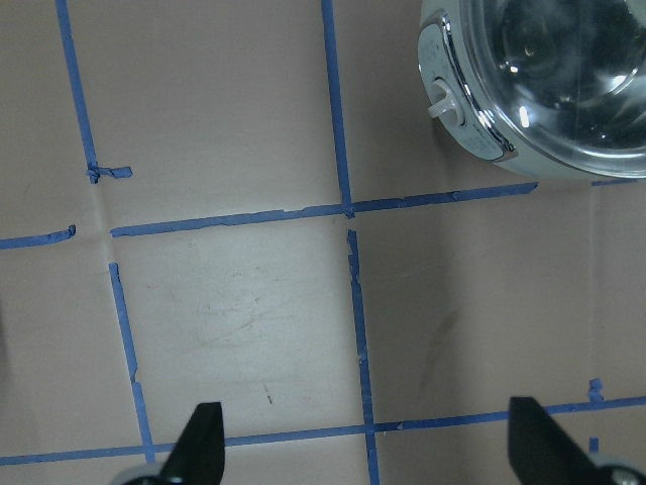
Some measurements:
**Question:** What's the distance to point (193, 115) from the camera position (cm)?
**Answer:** about 43.6 cm

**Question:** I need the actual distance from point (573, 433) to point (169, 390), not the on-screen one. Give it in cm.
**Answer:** about 43.3 cm

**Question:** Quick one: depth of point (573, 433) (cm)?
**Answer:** about 49.8 cm

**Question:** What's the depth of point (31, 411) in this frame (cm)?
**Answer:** about 49.4 cm

